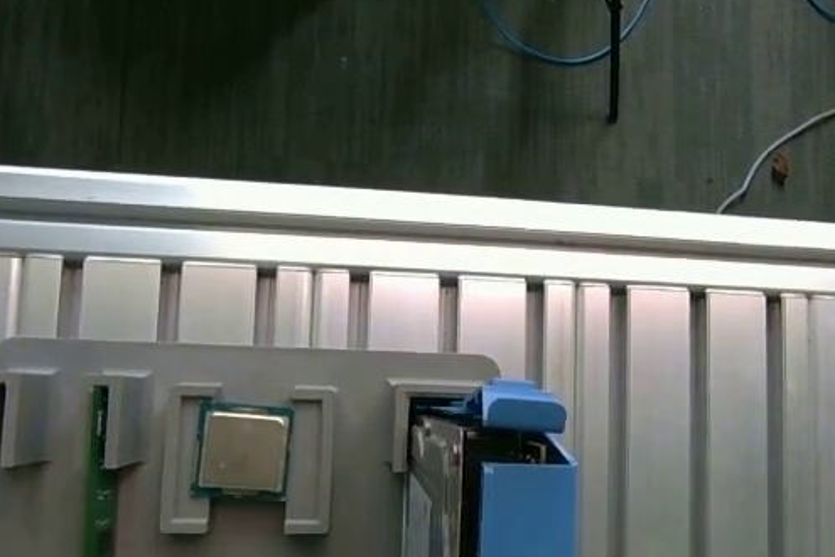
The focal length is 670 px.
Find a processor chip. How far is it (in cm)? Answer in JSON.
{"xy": [243, 439], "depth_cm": 26.2}
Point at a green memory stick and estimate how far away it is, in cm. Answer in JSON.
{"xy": [102, 483], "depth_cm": 25.0}
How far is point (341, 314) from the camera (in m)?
0.29
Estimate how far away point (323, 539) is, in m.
0.27
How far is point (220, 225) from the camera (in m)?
0.29
